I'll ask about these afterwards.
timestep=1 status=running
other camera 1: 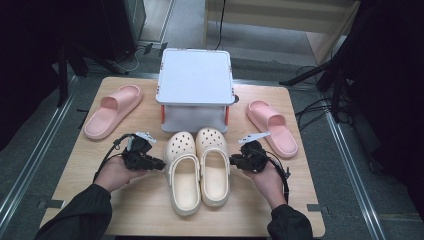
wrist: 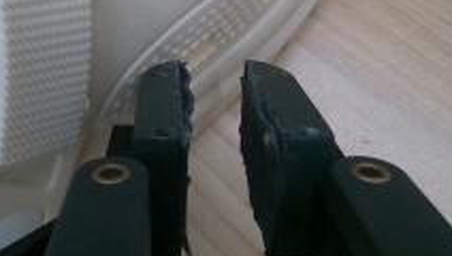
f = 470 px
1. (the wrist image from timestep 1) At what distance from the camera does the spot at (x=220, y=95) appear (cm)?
12.2 cm
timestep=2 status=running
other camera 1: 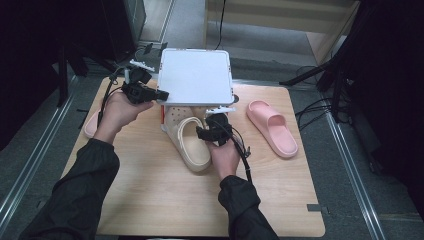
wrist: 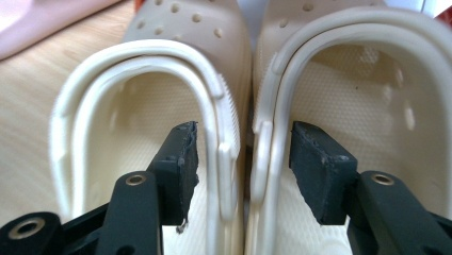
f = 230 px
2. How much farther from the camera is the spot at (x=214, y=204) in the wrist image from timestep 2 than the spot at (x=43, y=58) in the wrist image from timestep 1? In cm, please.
3.1 cm
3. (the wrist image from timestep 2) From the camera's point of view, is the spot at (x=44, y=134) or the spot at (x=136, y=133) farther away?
the spot at (x=44, y=134)
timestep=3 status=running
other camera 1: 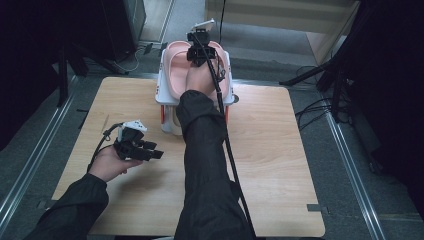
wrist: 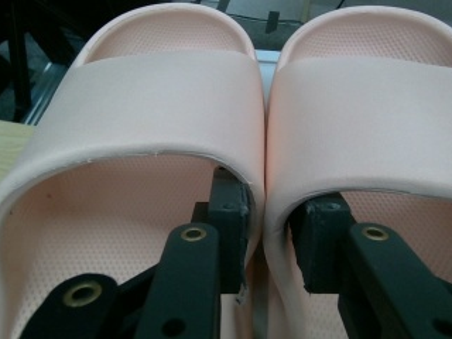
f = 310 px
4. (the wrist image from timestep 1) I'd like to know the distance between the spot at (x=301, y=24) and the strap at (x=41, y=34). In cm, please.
10.1 cm
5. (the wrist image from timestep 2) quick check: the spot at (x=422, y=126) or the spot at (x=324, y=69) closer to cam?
the spot at (x=422, y=126)
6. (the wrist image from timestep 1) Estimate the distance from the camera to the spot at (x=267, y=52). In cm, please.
12.5 cm
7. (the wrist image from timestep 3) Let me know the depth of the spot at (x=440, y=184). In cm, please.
7.2 cm
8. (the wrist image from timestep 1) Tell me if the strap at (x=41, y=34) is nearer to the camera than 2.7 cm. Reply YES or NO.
NO
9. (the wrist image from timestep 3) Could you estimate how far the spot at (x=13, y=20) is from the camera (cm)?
120.9 cm
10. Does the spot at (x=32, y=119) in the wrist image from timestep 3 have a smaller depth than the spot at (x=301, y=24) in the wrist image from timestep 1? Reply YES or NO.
NO
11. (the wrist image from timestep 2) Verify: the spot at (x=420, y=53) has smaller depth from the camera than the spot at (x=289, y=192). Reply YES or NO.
YES
